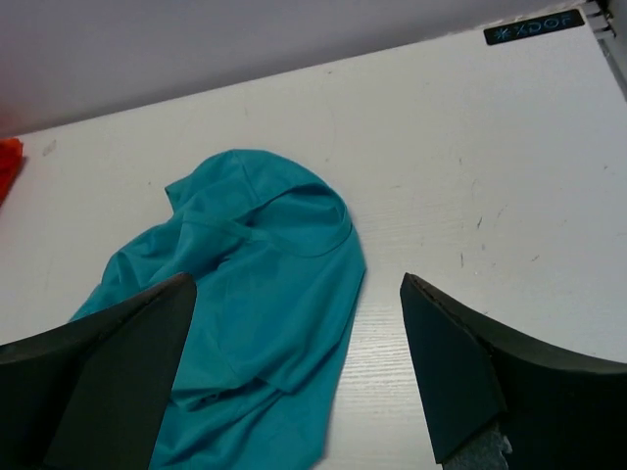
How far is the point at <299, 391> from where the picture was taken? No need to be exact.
The camera sees the point at <299, 391> at a depth of 35 centimeters.
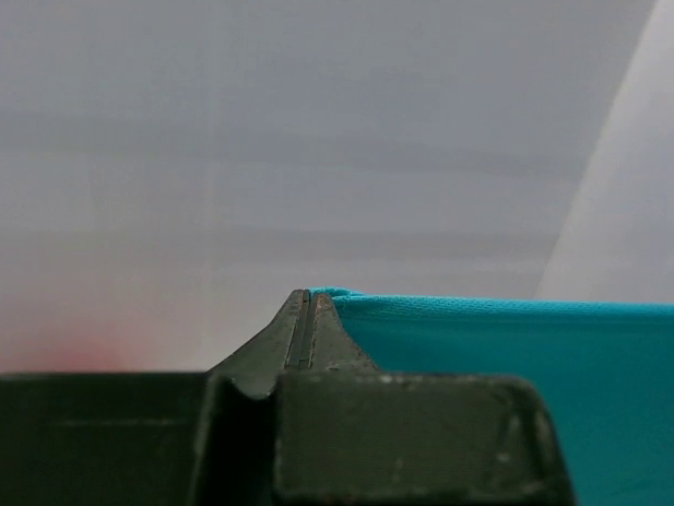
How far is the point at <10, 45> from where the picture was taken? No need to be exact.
The camera sees the point at <10, 45> at a depth of 56 centimeters.
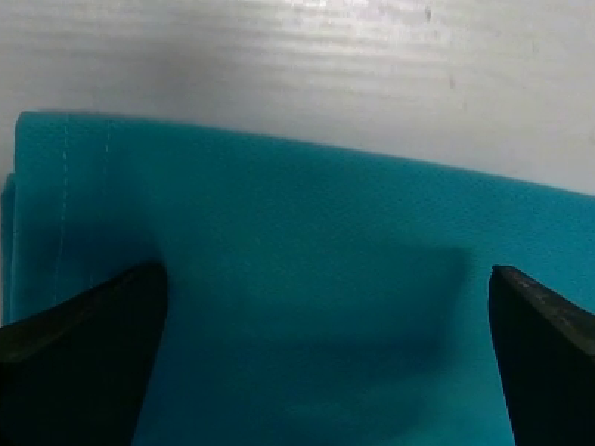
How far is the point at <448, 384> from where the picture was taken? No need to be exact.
The camera sees the point at <448, 384> at a depth of 17 centimeters.
